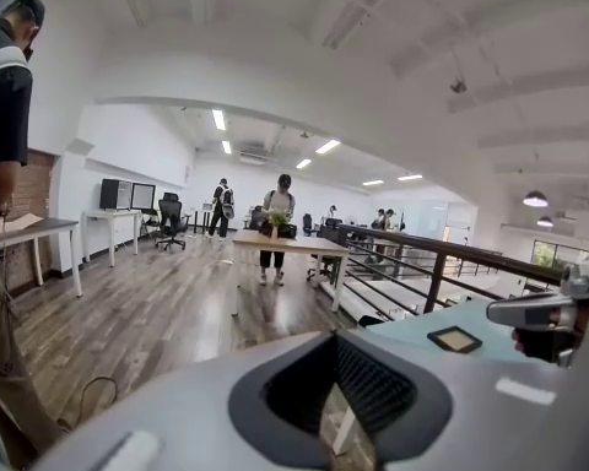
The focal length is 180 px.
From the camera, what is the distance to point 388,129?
2279 mm

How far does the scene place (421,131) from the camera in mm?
2389

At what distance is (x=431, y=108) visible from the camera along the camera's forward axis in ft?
7.453

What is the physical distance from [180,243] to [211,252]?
28.38 inches

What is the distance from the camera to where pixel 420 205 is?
4.619m

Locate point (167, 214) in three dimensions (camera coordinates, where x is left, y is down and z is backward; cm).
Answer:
(242.7, -41.0, -326.5)

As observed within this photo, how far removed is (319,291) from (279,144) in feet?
14.758

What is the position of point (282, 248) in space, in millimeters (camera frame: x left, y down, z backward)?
(106, 115, -1657)

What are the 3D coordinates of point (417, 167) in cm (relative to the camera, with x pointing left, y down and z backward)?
(-203.0, -118.1, -256.5)

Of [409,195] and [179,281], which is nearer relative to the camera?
[179,281]

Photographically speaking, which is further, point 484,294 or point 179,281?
point 179,281

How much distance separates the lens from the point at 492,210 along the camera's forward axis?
3265mm

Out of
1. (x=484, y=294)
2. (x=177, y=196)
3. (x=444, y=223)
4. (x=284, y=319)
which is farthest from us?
(x=444, y=223)

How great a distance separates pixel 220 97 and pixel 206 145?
383.2 centimetres

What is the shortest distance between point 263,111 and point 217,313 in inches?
86.48

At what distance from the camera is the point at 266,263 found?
249.7 centimetres

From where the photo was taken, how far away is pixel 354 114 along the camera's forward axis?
2128 mm

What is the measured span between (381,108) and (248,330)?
3187 millimetres

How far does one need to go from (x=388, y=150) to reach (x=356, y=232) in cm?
144.2

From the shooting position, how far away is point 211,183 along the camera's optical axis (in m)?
5.330

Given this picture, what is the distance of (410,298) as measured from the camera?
2525mm

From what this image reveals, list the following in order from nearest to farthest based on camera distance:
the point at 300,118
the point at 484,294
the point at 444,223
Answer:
the point at 484,294
the point at 300,118
the point at 444,223
